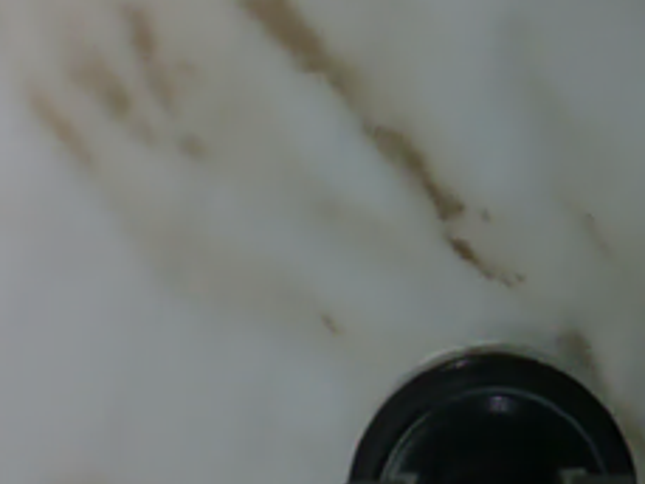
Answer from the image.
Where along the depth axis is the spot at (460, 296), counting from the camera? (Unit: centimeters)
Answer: 39.3 centimeters
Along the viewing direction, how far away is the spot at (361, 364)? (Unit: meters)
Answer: 0.397 meters
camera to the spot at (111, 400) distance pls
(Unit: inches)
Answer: 16.1 inches
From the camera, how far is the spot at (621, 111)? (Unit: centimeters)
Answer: 38.7 centimeters
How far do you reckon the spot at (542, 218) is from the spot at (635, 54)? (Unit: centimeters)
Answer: 5.9 centimeters
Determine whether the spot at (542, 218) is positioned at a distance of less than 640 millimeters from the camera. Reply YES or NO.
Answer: YES
